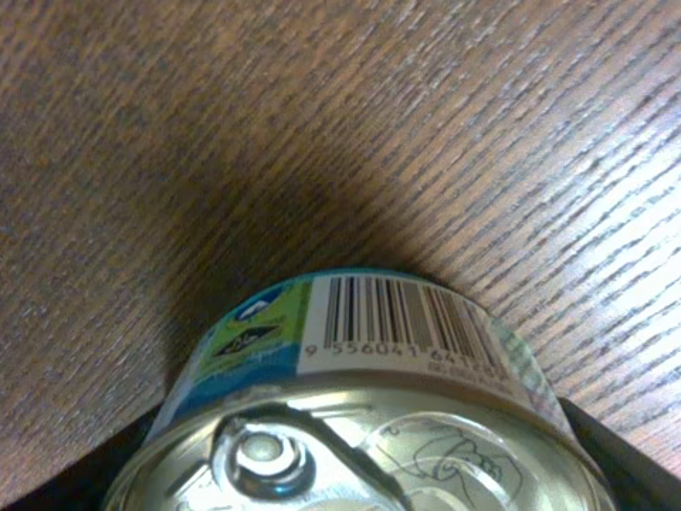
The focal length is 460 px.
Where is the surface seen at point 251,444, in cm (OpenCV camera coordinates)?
(-1.1, 2.4, 6.0)

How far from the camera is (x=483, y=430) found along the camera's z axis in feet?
0.191

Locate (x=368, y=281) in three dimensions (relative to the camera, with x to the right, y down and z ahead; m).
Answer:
(0.005, 0.004, 0.075)

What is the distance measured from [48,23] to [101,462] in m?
0.066

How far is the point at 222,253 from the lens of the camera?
83 mm

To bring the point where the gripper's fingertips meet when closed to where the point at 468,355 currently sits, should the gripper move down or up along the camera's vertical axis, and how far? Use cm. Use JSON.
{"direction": "up", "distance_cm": 2.0}

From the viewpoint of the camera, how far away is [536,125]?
0.072 m

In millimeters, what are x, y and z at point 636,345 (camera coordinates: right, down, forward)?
(58, 18, 87)

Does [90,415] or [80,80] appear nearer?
[80,80]

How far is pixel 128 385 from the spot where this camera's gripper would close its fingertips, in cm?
4.9

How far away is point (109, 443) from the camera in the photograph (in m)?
0.076

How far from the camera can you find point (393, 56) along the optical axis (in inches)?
2.71

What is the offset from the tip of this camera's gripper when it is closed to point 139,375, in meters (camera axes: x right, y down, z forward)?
(-0.046, -0.010, 0.000)

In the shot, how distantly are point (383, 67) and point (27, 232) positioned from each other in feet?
0.222

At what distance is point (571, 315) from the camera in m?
0.085

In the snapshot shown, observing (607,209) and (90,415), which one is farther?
(90,415)

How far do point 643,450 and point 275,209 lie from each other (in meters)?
0.095

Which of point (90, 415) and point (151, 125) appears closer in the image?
point (151, 125)

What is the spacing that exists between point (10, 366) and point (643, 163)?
0.407ft

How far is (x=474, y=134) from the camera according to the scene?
73mm

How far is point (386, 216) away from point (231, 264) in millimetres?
29

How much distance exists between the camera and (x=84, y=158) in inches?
3.06

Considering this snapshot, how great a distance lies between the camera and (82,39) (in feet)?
0.231

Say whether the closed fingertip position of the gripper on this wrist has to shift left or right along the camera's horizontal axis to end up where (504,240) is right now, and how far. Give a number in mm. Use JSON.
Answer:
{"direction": "right", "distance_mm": 23}

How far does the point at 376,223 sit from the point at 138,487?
53 millimetres
